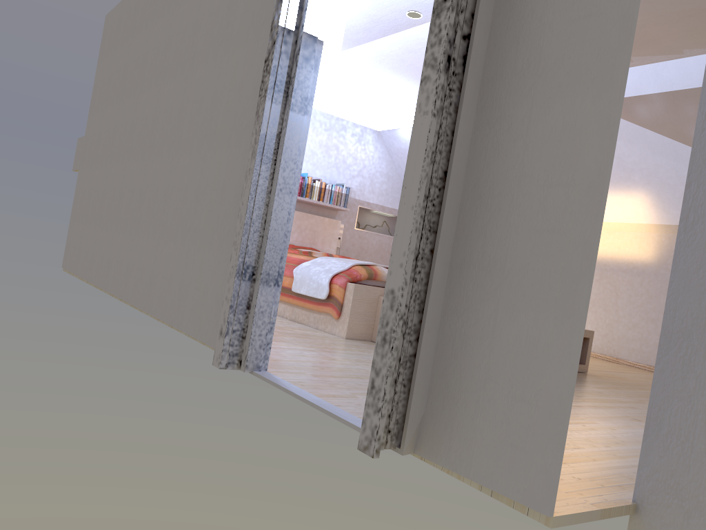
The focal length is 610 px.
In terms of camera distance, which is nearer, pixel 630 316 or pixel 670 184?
pixel 670 184

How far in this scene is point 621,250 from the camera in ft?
19.1

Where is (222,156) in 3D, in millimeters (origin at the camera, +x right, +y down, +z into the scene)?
(-643, -534, 3009)

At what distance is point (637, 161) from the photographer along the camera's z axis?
17.3 ft

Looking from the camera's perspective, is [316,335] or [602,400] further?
[316,335]

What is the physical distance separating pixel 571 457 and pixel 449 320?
2.10 ft

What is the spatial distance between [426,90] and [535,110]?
0.90ft

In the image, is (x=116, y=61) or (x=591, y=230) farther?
(x=116, y=61)

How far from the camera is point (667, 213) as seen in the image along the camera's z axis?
536 cm

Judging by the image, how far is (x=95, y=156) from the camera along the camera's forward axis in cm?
523

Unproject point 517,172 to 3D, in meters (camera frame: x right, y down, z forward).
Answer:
(0.40, -0.23, 1.51)

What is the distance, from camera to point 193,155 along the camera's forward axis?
3335 millimetres

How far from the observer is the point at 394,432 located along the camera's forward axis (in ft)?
5.35

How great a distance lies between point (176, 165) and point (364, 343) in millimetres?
1561

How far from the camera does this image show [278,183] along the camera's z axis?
91.5 inches

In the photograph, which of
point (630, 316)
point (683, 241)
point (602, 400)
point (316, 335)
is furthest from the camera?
point (630, 316)

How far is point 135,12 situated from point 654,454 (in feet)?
15.8

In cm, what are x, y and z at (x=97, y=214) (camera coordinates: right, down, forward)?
(-204, -40, 488)

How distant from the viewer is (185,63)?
3.66 m

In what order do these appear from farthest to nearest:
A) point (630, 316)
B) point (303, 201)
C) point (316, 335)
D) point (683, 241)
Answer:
point (303, 201) → point (630, 316) → point (316, 335) → point (683, 241)

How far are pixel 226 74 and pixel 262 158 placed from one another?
1024 mm

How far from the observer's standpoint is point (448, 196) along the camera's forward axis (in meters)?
1.62

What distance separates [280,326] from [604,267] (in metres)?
3.53
